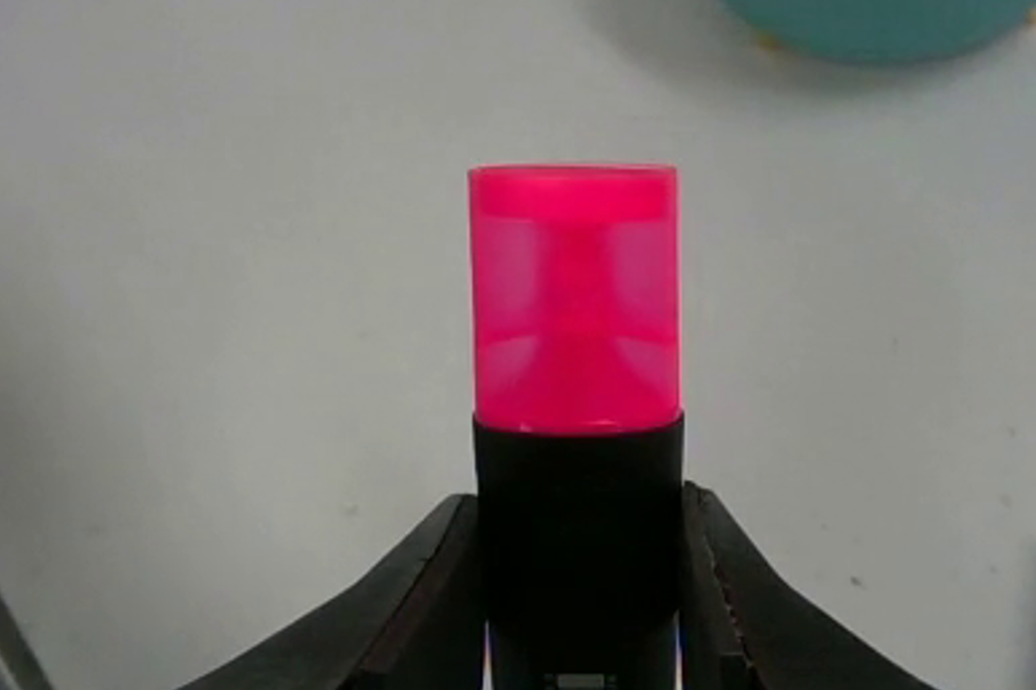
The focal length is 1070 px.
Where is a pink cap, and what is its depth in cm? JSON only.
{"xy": [573, 240], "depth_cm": 12.6}
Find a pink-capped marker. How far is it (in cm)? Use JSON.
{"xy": [578, 387], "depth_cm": 13.0}
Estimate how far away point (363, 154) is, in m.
0.40
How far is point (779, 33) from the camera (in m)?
0.34
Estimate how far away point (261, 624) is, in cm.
34.4
